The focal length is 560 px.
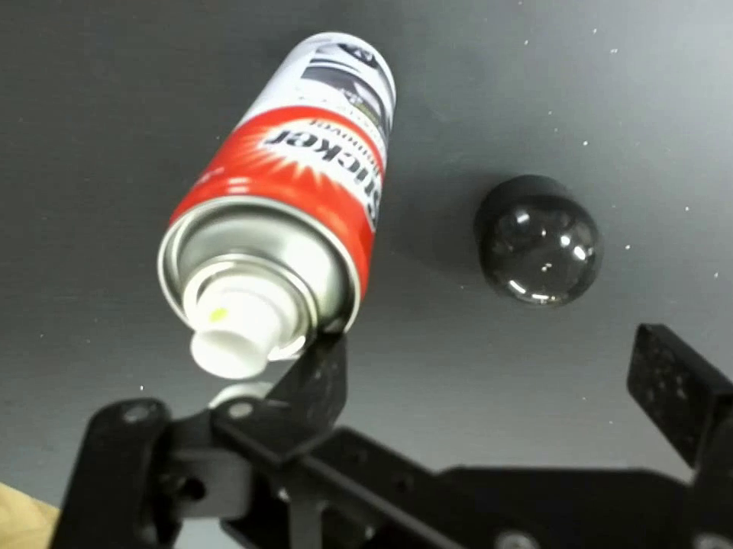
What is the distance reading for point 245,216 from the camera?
5.46 inches

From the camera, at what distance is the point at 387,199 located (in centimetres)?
27.7

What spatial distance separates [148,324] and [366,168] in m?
0.204

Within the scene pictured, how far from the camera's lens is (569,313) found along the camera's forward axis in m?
0.288

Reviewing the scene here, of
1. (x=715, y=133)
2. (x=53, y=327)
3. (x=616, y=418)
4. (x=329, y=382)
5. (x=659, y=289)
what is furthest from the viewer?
(x=53, y=327)

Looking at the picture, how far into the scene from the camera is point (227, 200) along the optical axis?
13.9 cm

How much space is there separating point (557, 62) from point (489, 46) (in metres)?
0.030

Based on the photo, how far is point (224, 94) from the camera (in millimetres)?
266

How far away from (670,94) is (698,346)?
5.15 inches

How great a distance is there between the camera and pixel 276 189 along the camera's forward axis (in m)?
0.142

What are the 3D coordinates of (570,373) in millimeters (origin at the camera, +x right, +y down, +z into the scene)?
(111, 54, 302)

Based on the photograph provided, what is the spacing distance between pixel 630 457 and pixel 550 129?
196 mm

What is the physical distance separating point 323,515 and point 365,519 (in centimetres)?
1.5

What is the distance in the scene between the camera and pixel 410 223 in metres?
0.280

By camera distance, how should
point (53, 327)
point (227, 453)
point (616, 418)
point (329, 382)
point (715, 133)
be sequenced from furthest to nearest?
point (53, 327), point (616, 418), point (715, 133), point (329, 382), point (227, 453)

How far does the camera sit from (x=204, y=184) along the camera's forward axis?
0.148m

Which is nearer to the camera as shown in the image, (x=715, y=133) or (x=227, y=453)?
(x=227, y=453)

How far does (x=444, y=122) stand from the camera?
0.259 metres

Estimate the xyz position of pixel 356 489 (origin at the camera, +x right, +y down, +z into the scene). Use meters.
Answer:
(-0.001, 0.033, 0.084)

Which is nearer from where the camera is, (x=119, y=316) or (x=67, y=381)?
(x=119, y=316)

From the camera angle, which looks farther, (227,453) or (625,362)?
(625,362)

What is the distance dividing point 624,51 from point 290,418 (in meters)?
0.220

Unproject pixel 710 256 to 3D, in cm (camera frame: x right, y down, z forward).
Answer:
(16.7, -0.9, 26.8)
